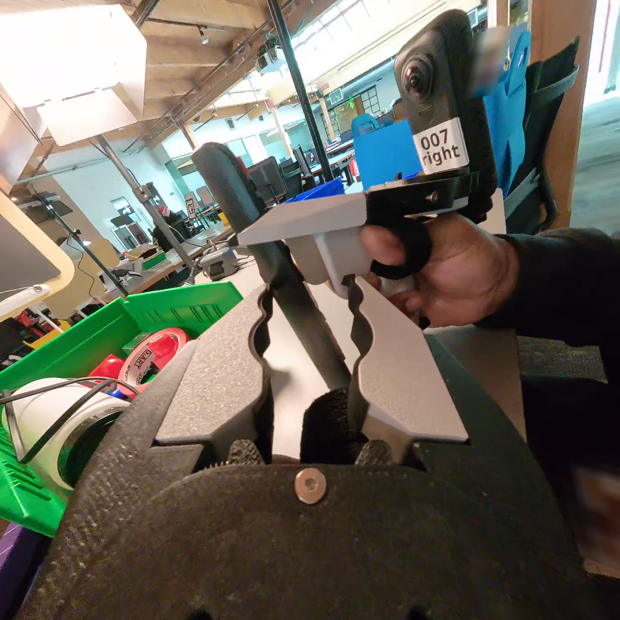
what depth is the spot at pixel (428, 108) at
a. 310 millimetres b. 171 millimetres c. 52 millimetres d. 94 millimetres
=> b
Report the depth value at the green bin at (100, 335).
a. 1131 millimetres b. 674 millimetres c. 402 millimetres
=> c
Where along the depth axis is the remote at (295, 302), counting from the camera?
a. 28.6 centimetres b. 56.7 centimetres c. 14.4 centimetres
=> c
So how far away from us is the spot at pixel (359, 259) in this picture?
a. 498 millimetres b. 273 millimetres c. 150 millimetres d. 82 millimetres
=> c
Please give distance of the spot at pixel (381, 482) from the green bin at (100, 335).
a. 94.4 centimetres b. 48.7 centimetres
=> b
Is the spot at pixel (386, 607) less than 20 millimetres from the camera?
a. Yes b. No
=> b
